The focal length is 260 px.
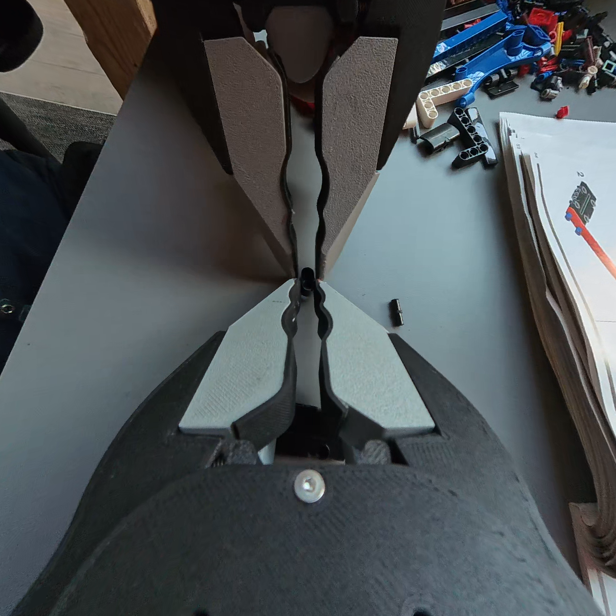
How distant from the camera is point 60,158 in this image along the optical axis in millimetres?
920

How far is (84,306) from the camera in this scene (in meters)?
0.15

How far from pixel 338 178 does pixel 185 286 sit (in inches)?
4.09

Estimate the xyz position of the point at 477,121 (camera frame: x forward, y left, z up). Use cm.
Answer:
(18.6, -12.2, 13.4)

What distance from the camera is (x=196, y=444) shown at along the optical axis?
0.06 metres

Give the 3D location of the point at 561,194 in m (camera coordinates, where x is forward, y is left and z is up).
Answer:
(0.163, -0.160, 0.072)

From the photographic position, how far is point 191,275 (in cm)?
15.4

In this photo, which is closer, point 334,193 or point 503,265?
point 334,193

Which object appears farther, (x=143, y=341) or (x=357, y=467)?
(x=143, y=341)

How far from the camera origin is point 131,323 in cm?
14.5

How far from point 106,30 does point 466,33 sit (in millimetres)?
876

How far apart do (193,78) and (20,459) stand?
0.19 meters

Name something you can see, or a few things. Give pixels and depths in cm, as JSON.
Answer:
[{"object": "black angled beam", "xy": [473, 140], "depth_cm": 17.7}, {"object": "small black pin", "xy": [306, 281], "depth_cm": 15.1}, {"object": "thick instruction booklet", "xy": [566, 233], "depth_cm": 15.3}, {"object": "grey table", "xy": [133, 266], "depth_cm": 15.2}]

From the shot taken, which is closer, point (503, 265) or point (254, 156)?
point (254, 156)

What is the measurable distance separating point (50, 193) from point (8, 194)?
0.119 ft

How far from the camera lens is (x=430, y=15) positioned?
8.3 centimetres

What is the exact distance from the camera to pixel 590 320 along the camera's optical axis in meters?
0.13

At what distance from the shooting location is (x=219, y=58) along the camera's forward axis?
0.09 m
